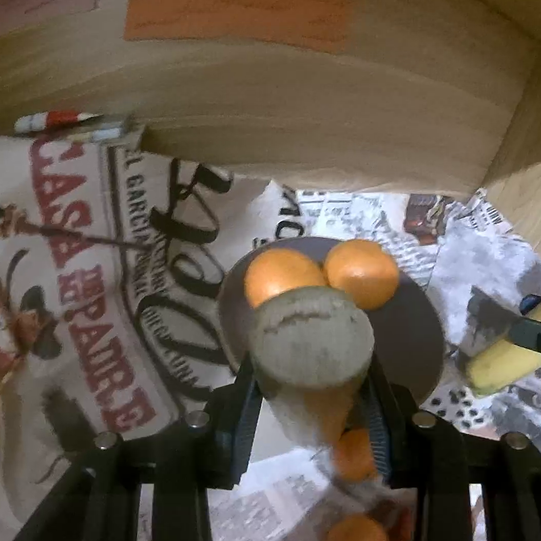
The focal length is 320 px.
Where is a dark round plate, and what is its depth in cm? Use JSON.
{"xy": [407, 324], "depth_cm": 28.0}
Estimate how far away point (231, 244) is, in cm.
29.6
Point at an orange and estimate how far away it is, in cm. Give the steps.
Location: (359, 269)
Edges: (332, 248), (393, 294)
Size in pixels = √((393 - 332)² + (294 - 248)²) = 76 px
Real size ≈ 6.4 cm
Distance from the camera = focal length × real size / size in pixels = 320 × 6.4 / 76 = 26.9 cm
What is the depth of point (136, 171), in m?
0.175
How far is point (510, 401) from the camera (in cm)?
24.2
